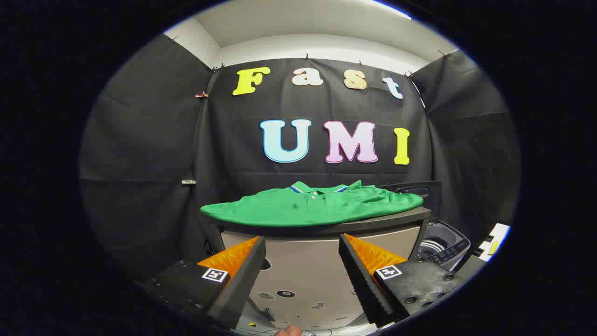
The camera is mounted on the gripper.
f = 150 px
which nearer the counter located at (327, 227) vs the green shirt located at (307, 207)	counter
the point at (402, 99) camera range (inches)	36.1
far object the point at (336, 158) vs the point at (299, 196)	point at (336, 158)
